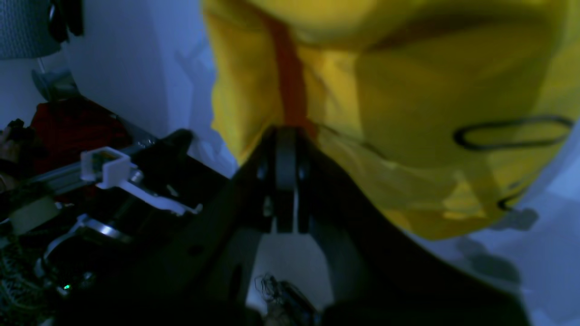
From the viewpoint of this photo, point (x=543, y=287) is 0.145 metres away.
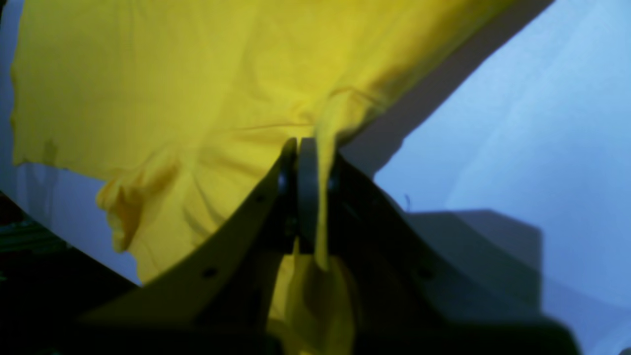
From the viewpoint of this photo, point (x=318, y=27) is 0.141 metres away.
